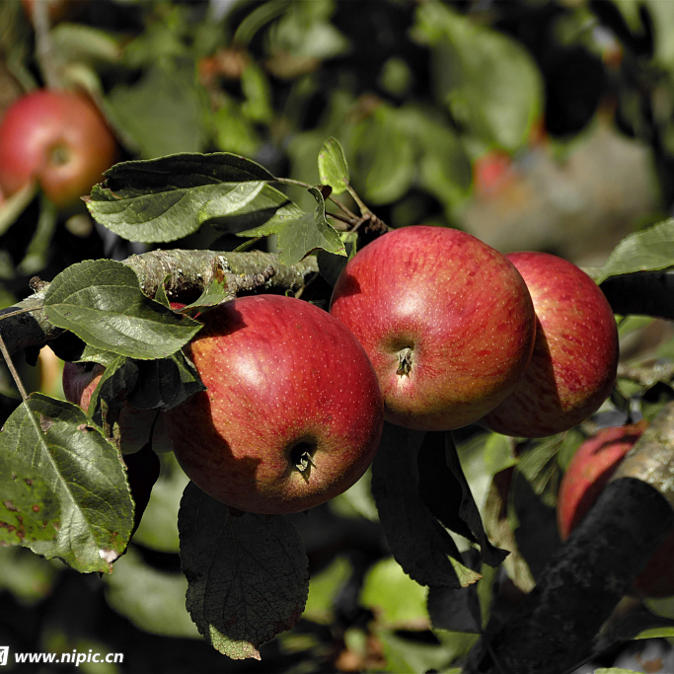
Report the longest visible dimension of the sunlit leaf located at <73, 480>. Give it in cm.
5.9
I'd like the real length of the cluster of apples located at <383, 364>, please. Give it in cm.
17.1
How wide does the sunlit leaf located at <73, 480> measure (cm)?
3.8
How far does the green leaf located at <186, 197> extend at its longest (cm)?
7.4
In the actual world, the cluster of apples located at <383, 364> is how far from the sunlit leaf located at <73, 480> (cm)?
11.2
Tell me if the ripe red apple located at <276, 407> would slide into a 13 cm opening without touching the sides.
yes
